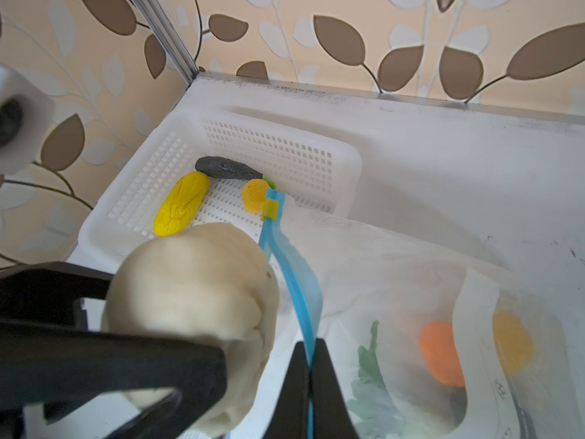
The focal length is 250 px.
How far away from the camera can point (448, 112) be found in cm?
42.8

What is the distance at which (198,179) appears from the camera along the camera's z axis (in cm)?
45.9

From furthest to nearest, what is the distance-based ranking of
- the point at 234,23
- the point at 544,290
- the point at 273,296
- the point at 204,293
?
the point at 234,23, the point at 544,290, the point at 273,296, the point at 204,293

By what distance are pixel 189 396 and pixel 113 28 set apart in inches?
27.78

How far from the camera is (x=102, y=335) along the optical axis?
0.251 ft

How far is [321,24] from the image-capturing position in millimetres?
445

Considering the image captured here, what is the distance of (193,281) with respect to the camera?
8.7 centimetres

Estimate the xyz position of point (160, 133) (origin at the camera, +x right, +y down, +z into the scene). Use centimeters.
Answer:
(-22.5, -14.0, 44.0)

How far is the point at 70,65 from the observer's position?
0.491 meters

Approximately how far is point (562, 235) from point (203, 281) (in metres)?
0.454

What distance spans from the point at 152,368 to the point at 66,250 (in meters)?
0.660

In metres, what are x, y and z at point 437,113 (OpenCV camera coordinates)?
(0.269, -0.183, 0.433)

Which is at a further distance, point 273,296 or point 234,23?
point 234,23

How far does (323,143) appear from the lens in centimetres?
33.7

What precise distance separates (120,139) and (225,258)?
66.0 centimetres

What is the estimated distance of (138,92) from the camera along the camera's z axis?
60.9 centimetres

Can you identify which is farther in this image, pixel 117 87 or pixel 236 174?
pixel 117 87
